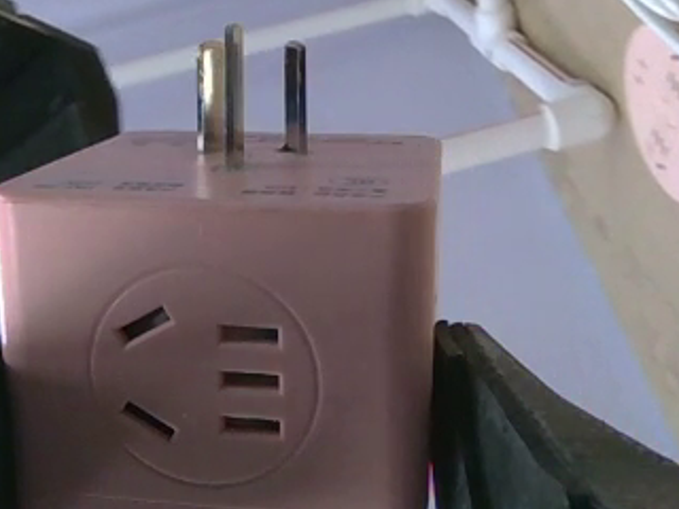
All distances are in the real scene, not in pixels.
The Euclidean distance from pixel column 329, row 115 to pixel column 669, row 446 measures 45.7 cm.
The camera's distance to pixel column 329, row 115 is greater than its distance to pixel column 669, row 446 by 22.0 cm.
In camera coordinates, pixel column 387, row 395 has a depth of 11.4 cm.
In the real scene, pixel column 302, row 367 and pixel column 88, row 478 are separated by 3.4 cm, point to point.
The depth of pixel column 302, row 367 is 11.4 cm.
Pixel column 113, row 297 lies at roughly 11.4 cm from the camera.
